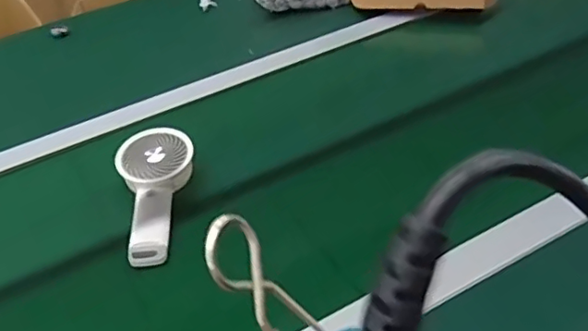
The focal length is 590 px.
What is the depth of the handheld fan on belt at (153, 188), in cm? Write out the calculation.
Endpoints: (145, 130), (164, 263)
True size ~ 15.5 cm
Size in the image = sqrt((164 - 145)**2 + (263 - 130)**2) = 134 px
Depth = focal length * true size / size in the image = 590 * 15.5 / 134 = 68.2 cm
